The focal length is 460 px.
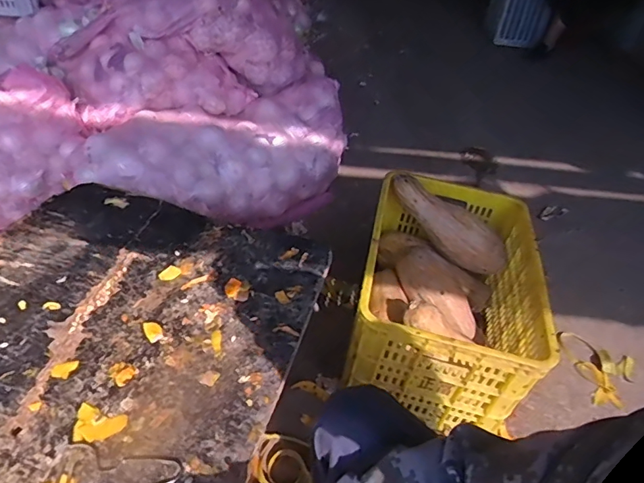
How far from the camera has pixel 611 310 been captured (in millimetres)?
1747

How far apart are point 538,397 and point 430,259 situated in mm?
437

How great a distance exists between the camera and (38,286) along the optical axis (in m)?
0.784

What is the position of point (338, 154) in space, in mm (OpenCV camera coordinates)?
(56, -290, 1533)

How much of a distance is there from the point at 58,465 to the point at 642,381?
4.503 feet

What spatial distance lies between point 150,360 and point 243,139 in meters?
0.768

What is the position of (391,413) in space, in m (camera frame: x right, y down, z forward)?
(0.078, 0.192, 0.516)

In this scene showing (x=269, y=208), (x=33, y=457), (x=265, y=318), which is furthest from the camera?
(x=269, y=208)

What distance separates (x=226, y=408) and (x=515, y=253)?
2.875 feet

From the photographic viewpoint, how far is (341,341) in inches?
43.90

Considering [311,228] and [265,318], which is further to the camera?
[311,228]

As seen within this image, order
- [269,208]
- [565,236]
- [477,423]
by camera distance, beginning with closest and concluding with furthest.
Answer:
1. [477,423]
2. [269,208]
3. [565,236]

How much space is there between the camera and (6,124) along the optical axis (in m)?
1.197

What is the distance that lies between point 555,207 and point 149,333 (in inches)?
71.51

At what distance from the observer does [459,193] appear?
129.6 cm

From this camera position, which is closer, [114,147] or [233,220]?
[114,147]

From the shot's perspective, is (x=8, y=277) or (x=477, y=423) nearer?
(x=8, y=277)

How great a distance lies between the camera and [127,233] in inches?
35.72

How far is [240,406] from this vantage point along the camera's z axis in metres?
0.658

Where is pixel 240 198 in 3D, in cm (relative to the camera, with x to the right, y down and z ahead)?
(-22.8, -12.1, 129.6)

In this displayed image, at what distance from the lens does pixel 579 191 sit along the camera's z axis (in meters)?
2.286

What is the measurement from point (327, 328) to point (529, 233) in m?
0.571

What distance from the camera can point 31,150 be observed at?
1206 mm
